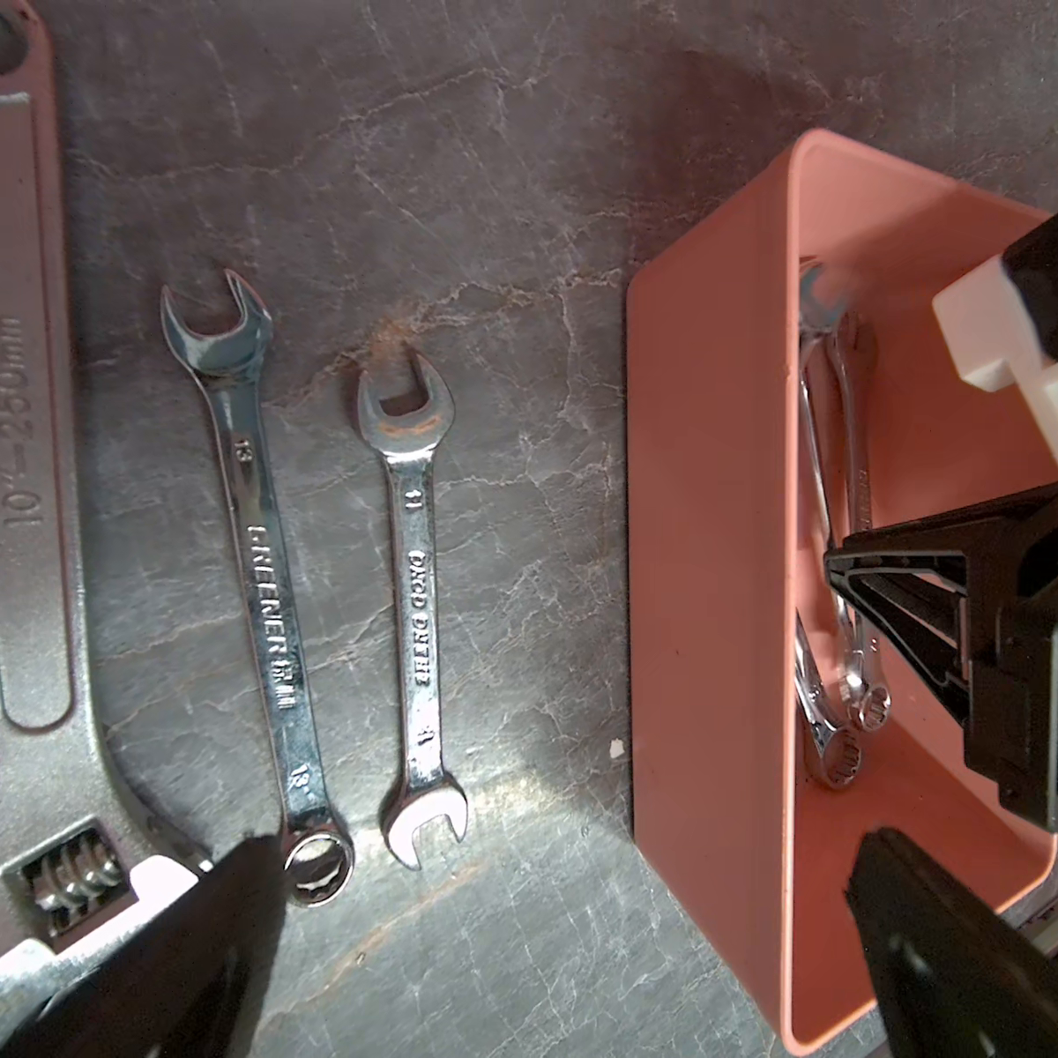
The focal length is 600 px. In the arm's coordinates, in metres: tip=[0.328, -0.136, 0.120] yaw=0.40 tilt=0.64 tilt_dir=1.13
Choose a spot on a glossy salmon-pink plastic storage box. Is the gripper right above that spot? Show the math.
Glossy salmon-pink plastic storage box: pixel (744, 835)
Where the gripper would land: (407, 679)
Error right in the picture ~ 0.079 m
Error up in the picture ~ -0.037 m
Picture right, in the arm's axes = (cos(yaw), sin(yaw)) = (cos(0.40), sin(0.40)) = (0.921, 0.389)
Picture up, in the arm's axes = (-sin(yaw), cos(yaw)) = (-0.389, 0.921)
Move = error right * picture right + error up * picture up = 0.079 * (0.921, 0.389) + (-0.037) * (-0.389, 0.921) = (0.087, -0.003) m
Target = tip + move = (0.328, -0.136) + (0.087, -0.003) = (0.415, -0.139) m
Length of the move = sqrt(0.087**2 + (-0.003)**2) = 0.087 m
Lined up (within 0.02 m)? 0.087 >= 0.02, so no
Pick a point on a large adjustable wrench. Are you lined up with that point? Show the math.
Large adjustable wrench: pixel (79, 865)
Where the gripper would land: (407, 679)
Error right in the picture ~ -0.082 m
Error up in the picture ~ -0.028 m
Picture right, in the arm's axes = (cos(yaw), sin(yaw)) = (cos(0.40), sin(0.40)) = (0.921, 0.389)
Picture up, in the arm's axes = (-sin(yaw), cos(yaw)) = (-0.389, 0.921)
Move = error right * picture right + error up * picture up = -0.082 * (0.921, 0.389) + (-0.028) * (-0.389, 0.921) = (-0.065, -0.058) m
Target = tip + move = (0.328, -0.136) + (-0.065, -0.058) = (0.263, -0.194) m
Length of the move = sqrt((-0.065)**2 + (-0.058)**2) = 0.087 m
Lined up (within 0.02 m)? 0.087 >= 0.02, so no
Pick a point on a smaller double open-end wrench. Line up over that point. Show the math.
Smaller double open-end wrench: pixel (409, 435)
Where the gripper would land: (407, 679)
Error right in the picture ~ 0.001 m
Error up in the picture ~ 0.071 m
Picture right, in the arm's axes = (cos(yaw), sin(yaw)) = (cos(0.40), sin(0.40)) = (0.921, 0.389)
Picture up, in the arm's axes = (-sin(yaw), cos(yaw)) = (-0.389, 0.921)
Move = error right * picture right + error up * picture up = 0.001 * (0.921, 0.389) + 0.071 * (-0.389, 0.921) = (-0.027, 0.066) m
Target = tip + move = (0.328, -0.136) + (-0.027, 0.066) = (0.301, -0.070) m
Length of the move = sqrt((-0.027)**2 + 0.066**2) = 0.071 m
Lined up before moving (within 0.02 m)? 0.071 >= 0.02, so no
